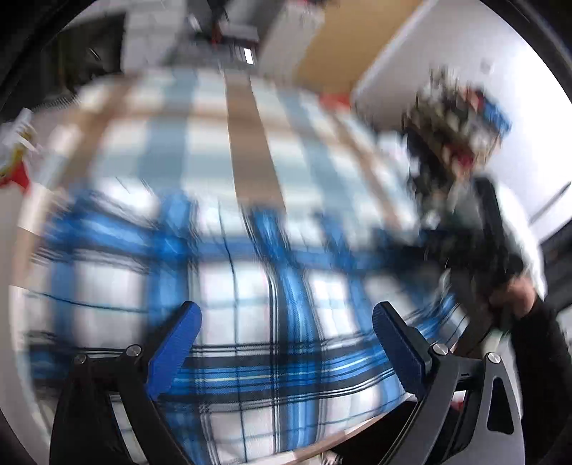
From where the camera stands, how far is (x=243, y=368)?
142 mm

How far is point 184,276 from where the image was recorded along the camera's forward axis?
0.515 ft

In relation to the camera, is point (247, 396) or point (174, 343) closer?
point (174, 343)

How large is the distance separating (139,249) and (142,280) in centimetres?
2.7

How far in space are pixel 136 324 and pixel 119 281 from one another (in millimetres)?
35

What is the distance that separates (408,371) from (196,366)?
0.428 ft

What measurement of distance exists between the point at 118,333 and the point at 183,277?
0.069 m

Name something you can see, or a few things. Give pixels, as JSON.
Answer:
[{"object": "cluttered shelf rack", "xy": [454, 125]}, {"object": "white wall", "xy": [422, 61]}]

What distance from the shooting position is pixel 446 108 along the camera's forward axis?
88.0cm

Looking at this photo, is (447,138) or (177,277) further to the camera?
(447,138)

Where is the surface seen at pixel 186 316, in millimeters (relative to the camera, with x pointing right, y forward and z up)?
(-49, 95, -34)

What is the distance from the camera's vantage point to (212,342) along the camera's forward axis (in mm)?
142

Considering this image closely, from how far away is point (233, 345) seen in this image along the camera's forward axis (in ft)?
0.485

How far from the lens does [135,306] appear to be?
0.413 feet

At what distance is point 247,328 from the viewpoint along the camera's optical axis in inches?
6.26

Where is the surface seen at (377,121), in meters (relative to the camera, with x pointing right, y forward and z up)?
(0.689, 1.443, 0.955)

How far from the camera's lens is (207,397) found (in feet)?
0.388
